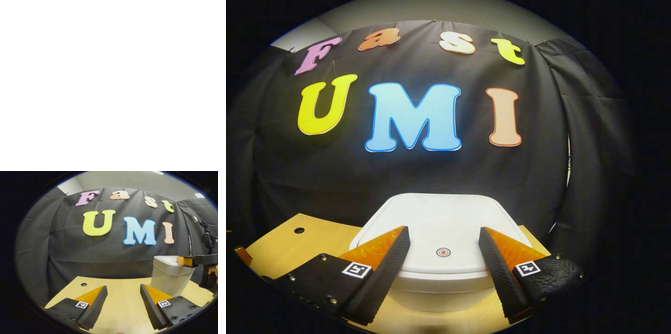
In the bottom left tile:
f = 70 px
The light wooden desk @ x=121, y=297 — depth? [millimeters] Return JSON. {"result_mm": 371}
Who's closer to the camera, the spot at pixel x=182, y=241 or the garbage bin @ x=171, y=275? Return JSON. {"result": "garbage bin @ x=171, y=275"}
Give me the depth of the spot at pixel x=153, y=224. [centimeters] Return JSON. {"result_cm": 64.6}
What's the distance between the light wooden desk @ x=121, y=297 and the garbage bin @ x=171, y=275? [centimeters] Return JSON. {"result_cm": 33.5}
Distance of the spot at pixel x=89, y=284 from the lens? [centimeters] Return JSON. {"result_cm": 55.3}
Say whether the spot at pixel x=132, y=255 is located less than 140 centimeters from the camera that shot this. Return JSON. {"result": true}
